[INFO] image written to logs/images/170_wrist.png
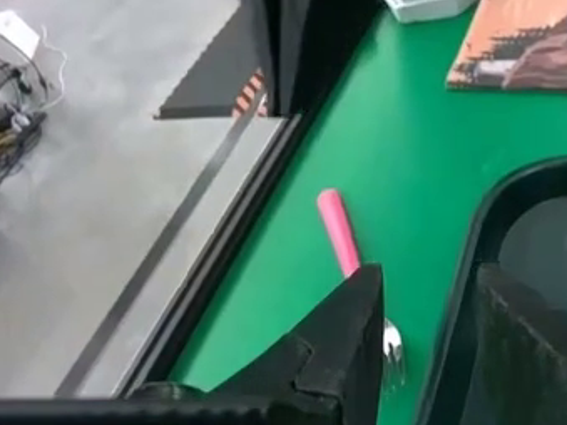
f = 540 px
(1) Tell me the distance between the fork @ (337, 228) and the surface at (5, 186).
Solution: approximately 2608 mm
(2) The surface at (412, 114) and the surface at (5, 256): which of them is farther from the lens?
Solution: the surface at (5, 256)
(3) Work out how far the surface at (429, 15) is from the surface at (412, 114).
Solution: approximately 145 mm
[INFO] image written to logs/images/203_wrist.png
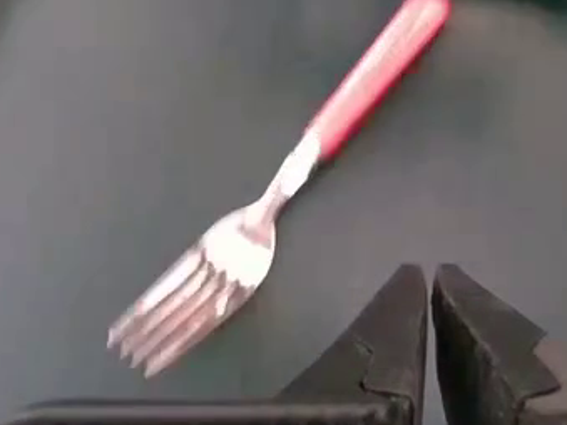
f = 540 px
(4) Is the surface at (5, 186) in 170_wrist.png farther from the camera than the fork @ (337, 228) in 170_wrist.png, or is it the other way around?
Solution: the surface at (5, 186) in 170_wrist.png
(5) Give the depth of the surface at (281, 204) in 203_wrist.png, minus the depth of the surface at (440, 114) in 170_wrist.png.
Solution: -231 mm
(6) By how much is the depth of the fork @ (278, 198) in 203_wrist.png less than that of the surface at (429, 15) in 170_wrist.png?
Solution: 322 mm
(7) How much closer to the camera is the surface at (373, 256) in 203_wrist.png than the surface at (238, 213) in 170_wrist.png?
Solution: 257 mm
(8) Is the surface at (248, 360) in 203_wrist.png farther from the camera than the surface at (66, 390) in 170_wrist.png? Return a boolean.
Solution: false
